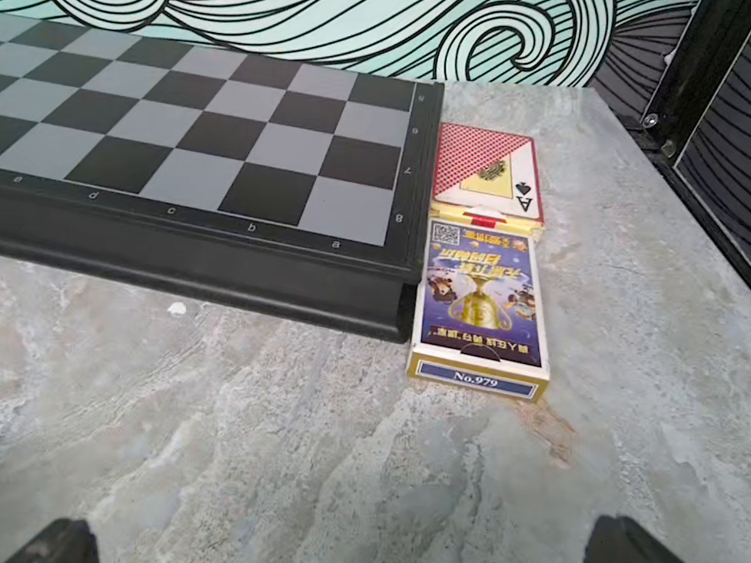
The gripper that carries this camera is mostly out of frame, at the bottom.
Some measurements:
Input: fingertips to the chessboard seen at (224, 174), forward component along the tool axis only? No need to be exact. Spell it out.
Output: eight inches
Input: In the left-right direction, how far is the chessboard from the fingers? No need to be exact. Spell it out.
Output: two inches left
